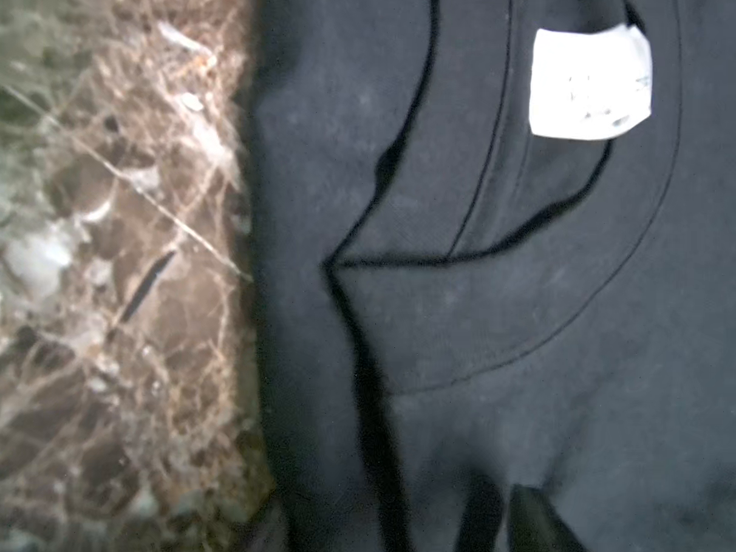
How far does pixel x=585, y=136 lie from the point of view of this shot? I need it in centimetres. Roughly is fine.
10

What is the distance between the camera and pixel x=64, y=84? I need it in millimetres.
87

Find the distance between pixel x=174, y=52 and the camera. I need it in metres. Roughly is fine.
0.09

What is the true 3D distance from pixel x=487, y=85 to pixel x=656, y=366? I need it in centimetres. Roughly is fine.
9

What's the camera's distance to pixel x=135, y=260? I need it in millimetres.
89

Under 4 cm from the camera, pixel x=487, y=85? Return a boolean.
false

